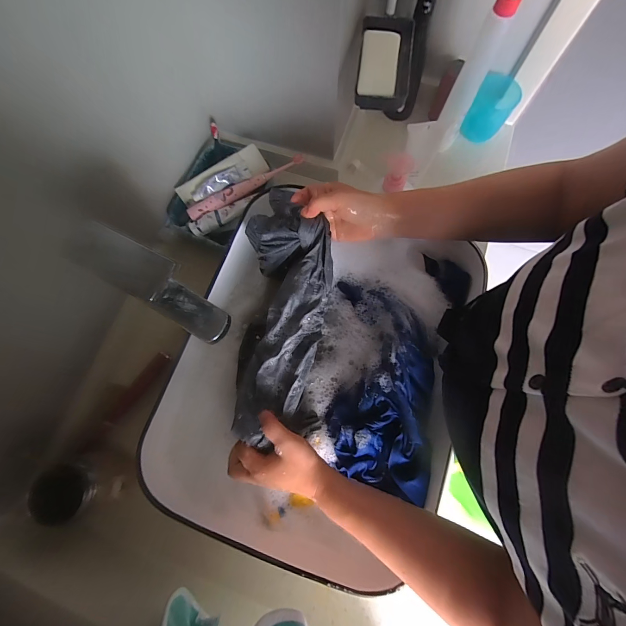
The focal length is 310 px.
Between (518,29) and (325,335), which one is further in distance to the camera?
(518,29)

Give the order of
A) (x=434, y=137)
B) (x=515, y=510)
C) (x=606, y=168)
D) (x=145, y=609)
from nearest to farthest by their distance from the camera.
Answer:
(x=515, y=510) < (x=606, y=168) < (x=145, y=609) < (x=434, y=137)

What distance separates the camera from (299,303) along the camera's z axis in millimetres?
407

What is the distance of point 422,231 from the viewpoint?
0.398 meters

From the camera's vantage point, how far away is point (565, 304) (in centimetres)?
21.4

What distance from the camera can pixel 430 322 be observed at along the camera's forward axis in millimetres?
489

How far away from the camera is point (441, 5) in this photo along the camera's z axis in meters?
0.570

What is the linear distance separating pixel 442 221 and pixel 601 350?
0.247 m

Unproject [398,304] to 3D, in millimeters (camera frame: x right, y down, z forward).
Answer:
(129, -12, 466)

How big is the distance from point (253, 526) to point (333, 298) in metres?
0.350

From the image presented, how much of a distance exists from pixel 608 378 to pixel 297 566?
384mm

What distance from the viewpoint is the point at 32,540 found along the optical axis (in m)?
0.447

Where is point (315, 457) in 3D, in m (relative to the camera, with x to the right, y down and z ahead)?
(0.002, 0.169, 0.364)

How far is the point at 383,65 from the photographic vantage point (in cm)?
51.4

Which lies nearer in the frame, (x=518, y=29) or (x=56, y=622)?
(x=56, y=622)

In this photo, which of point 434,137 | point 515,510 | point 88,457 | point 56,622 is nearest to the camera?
point 515,510

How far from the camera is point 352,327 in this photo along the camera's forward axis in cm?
50.8

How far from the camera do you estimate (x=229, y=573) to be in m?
0.509

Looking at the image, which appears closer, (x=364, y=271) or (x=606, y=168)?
(x=606, y=168)

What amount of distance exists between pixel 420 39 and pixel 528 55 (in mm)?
202

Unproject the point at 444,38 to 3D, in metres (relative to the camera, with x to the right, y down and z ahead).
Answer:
(0.266, -0.555, 0.628)

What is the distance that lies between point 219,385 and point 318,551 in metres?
0.264

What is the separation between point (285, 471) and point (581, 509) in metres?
0.268
